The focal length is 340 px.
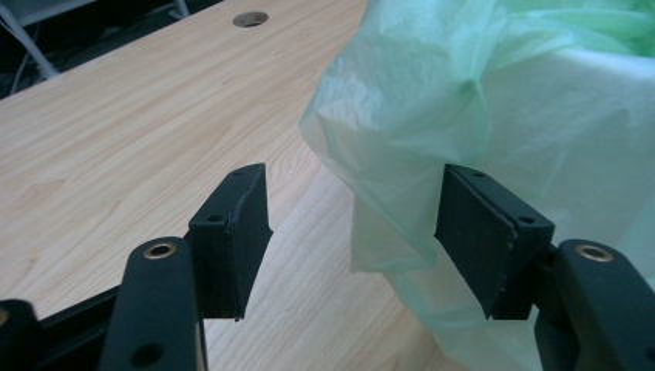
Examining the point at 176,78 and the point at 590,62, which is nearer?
the point at 590,62

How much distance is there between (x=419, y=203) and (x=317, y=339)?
121 millimetres

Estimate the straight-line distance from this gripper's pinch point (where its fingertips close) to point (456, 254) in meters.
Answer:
0.035

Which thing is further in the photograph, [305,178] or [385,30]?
[305,178]

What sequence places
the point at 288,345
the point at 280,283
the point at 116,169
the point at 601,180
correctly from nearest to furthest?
the point at 601,180 → the point at 288,345 → the point at 280,283 → the point at 116,169

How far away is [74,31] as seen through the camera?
174.0 centimetres

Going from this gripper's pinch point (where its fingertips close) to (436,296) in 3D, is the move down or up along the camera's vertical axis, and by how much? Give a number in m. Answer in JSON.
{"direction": "down", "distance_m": 0.040}

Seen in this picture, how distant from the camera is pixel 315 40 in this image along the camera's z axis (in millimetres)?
412

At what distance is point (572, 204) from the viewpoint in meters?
0.099

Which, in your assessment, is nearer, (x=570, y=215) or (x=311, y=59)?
(x=570, y=215)

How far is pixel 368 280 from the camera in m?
0.213

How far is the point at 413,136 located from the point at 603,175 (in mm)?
60

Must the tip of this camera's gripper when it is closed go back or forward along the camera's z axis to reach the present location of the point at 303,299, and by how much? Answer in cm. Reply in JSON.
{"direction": "forward", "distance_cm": 9.4}

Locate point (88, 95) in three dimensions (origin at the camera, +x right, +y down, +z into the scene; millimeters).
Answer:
(-263, -100, 367)

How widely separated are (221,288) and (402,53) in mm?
81

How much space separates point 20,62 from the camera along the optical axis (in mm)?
1616

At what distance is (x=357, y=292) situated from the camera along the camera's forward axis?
0.208m

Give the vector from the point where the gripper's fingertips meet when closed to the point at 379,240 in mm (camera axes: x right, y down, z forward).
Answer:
(11, 14, 20)

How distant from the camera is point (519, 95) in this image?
98mm

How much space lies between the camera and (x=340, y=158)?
111 millimetres

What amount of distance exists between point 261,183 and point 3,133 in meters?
0.381

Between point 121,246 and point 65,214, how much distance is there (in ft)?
0.212

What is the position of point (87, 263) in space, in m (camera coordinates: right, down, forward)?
(-0.168, 0.054, 0.232)

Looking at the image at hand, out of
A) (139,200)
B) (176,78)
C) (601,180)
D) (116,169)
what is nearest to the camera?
(601,180)

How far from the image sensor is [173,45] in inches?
16.84

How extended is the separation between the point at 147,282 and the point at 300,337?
0.494 feet

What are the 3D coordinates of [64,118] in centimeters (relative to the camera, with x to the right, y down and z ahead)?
(-27.1, -7.0, 34.1)
